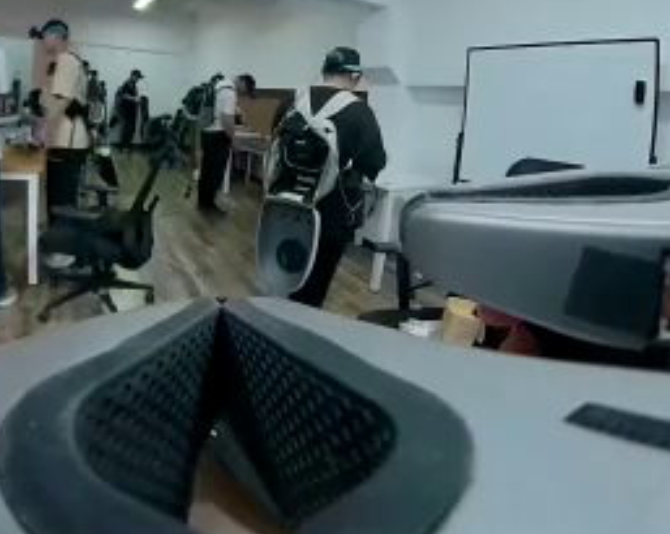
Question: Compute the depth of the spot at pixel 431,319 in camera coordinates.
(A) 54 centimeters
(B) 290 centimeters
(C) 94 centimeters
(D) 165 centimeters
Answer: D

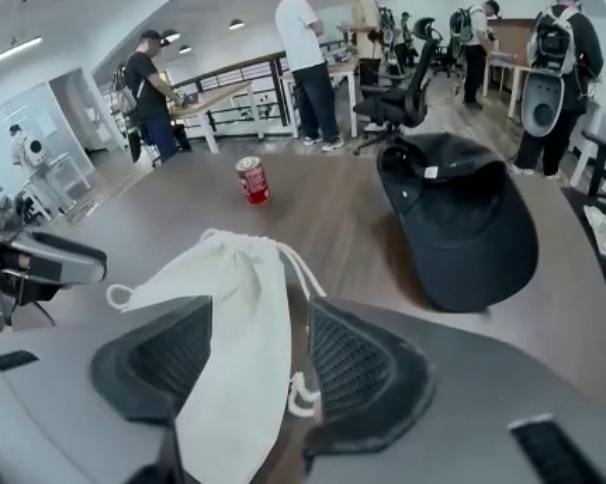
Question: Compute the depth of the bag near 232,351 in camera coordinates.
(A) 13 centimeters
(B) 24 centimeters
Answer: B

